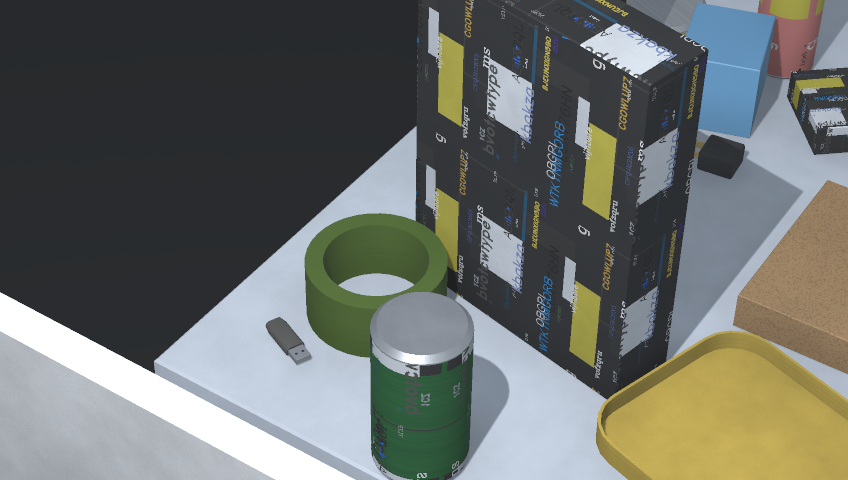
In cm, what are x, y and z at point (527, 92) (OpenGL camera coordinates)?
(6.7, 9.5, -121.8)

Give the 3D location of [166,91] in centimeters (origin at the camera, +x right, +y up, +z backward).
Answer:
(-36.4, 21.0, -266.7)

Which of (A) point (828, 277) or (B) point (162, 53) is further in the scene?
(B) point (162, 53)

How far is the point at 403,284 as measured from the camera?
140.0 cm

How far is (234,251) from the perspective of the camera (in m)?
2.414

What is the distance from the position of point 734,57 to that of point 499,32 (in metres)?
0.355

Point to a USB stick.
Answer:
[288, 340]

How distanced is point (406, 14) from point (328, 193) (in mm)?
430

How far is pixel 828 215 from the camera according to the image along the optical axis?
141.7 cm

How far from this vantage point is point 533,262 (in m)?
1.301

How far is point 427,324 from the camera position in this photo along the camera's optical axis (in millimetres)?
1192

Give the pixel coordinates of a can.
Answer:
[421, 386]

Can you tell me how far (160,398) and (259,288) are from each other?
52.5 cm

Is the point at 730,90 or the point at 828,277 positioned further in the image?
the point at 730,90

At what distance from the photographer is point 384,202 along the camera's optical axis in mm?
1470

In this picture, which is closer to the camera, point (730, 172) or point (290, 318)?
point (290, 318)

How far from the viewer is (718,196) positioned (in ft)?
4.858

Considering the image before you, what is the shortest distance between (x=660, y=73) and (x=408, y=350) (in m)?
0.231

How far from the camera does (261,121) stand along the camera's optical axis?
261.8 cm
